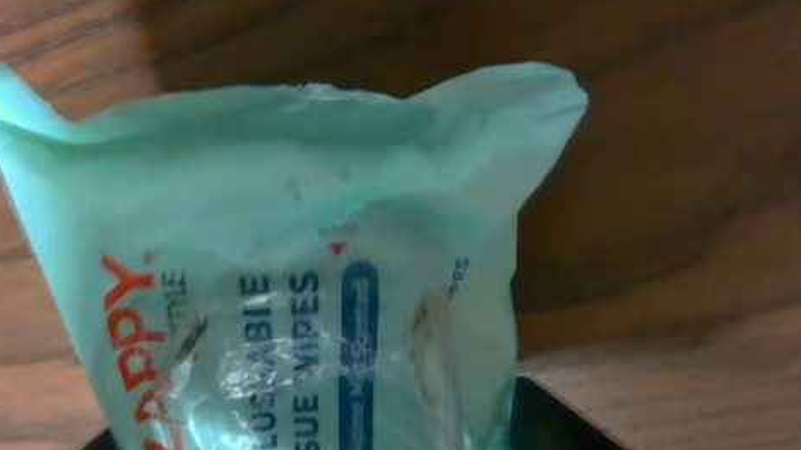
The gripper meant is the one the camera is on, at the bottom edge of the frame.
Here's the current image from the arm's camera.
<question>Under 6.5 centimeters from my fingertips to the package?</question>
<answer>Yep.</answer>
